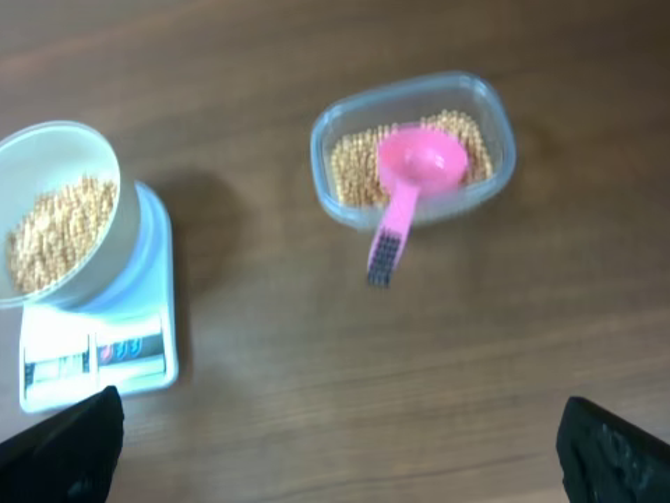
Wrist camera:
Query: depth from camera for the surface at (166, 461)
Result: That's 38.6 centimeters.
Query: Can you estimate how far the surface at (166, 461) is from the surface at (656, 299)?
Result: Around 42.7 centimeters.
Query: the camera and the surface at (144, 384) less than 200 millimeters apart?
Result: No
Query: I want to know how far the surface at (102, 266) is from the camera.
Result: Approximately 37.0 centimeters.
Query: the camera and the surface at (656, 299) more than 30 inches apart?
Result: No
